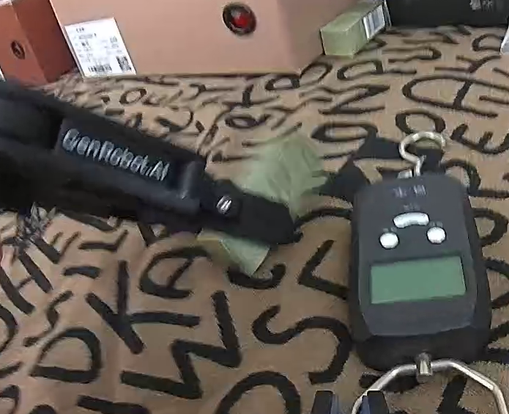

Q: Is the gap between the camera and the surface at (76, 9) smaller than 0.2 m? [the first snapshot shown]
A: nope
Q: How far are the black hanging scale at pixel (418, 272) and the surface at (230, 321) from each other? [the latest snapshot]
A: ~0.078 m
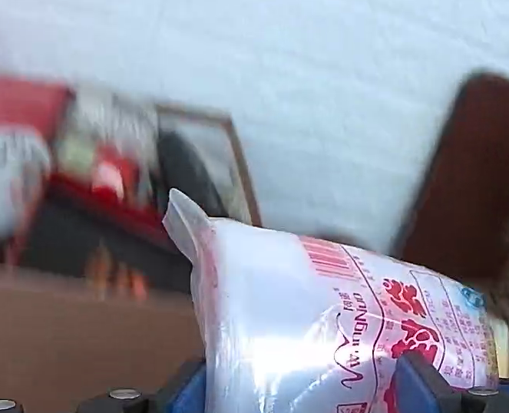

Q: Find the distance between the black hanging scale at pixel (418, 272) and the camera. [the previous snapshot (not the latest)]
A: ~0.179 m
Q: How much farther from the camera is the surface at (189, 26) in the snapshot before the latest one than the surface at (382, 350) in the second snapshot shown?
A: 0.255 m
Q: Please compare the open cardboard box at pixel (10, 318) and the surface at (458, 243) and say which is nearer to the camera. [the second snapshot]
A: the open cardboard box at pixel (10, 318)
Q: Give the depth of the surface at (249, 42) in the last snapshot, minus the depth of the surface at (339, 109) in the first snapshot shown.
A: 0.216 m
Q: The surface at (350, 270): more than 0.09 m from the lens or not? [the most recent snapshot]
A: yep
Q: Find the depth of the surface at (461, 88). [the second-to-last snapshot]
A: ~0.302 m
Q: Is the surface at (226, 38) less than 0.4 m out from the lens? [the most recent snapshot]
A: nope
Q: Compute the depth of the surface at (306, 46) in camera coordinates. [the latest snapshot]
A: ~0.542 m
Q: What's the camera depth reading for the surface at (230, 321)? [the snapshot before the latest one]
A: ~0.215 m
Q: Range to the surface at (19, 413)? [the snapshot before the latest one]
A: ~0.212 m
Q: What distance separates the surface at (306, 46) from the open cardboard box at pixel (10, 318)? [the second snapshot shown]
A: ~0.383 m
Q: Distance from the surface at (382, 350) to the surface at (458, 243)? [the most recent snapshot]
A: ~0.557 m
